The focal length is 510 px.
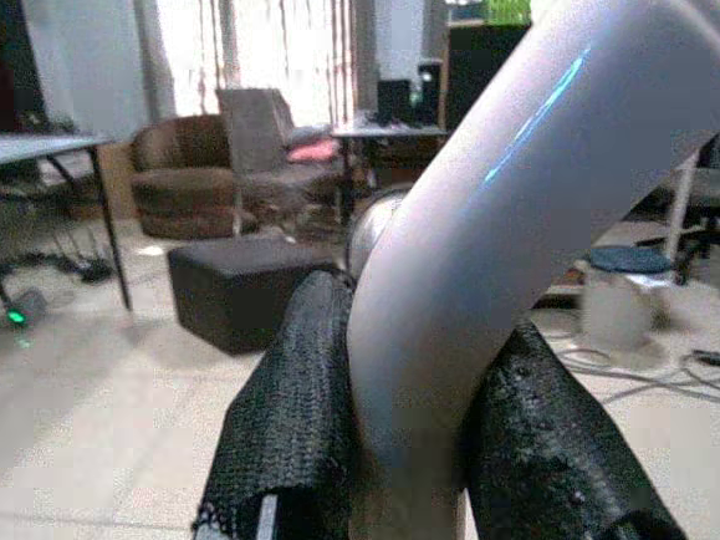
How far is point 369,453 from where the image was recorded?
72 millimetres

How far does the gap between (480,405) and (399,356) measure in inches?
0.50

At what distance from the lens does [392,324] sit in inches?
2.57

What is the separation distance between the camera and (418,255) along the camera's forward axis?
6.4cm

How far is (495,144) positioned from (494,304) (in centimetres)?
2.0

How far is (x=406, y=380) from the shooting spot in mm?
66

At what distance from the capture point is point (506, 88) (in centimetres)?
6.4

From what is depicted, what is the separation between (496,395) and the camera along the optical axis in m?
0.06

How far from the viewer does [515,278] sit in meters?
0.06

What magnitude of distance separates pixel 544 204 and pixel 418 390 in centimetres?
2.8

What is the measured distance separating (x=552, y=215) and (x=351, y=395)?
35 millimetres

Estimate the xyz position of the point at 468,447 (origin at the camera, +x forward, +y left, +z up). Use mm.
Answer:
(72, -15, -25)

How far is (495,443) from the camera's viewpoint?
0.06 metres

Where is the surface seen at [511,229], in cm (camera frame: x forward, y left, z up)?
(6.1, -1.8, 0.5)

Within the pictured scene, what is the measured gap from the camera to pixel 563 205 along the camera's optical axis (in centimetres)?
6.1

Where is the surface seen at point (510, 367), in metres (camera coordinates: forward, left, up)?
(0.066, -0.020, -0.013)

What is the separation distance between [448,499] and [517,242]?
42 mm

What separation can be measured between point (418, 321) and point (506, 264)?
0.042 ft
